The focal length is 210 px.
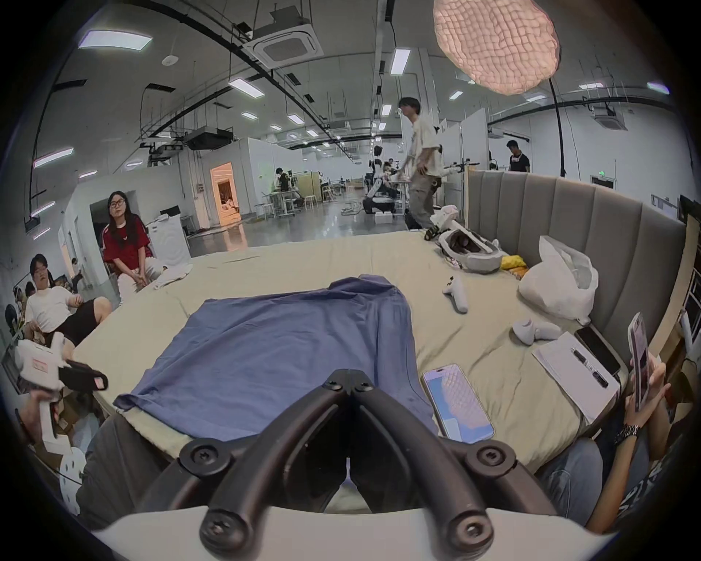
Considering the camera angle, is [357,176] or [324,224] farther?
[357,176]

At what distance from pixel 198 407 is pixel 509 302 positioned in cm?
75.8

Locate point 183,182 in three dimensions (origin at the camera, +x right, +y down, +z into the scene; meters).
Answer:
(-5.872, -3.472, 5.170)

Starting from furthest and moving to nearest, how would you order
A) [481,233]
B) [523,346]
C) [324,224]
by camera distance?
[324,224]
[481,233]
[523,346]

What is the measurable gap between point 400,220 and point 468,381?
140.35 inches

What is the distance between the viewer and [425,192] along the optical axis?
2285 mm

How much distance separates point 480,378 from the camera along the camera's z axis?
0.290 meters

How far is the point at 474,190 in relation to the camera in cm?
91.2

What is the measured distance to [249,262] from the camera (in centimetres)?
93.3

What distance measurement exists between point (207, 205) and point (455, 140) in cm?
780.9

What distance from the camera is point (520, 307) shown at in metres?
0.430

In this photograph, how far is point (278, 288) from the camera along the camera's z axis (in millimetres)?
657

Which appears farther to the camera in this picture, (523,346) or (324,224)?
(324,224)

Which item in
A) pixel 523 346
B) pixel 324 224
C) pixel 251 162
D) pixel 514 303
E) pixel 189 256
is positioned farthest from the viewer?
pixel 251 162

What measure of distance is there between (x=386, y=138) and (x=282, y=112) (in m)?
3.790

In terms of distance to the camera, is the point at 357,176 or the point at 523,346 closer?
the point at 523,346

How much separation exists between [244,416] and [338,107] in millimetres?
8485

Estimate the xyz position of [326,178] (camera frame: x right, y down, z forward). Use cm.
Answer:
(-82.3, -355.1, 660.7)

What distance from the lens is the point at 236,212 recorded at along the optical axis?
6.529m

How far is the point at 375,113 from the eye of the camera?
5.608 meters

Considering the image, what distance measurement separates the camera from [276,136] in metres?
6.041

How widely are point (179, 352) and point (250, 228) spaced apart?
16.964 feet

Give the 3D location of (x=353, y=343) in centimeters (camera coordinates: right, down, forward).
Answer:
(0.7, 12.8, 41.4)
